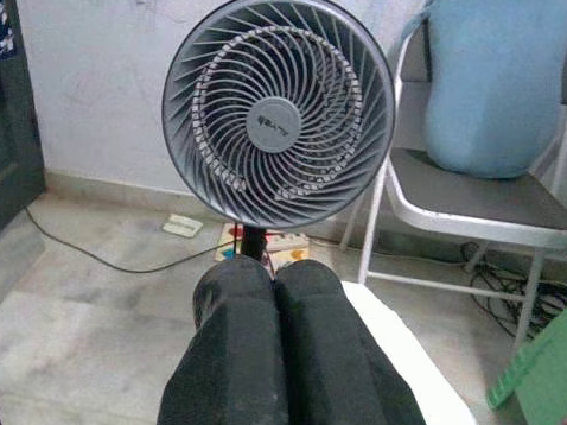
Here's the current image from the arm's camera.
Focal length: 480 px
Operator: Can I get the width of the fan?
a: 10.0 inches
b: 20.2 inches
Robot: a
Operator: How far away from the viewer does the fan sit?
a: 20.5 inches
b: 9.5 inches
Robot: a
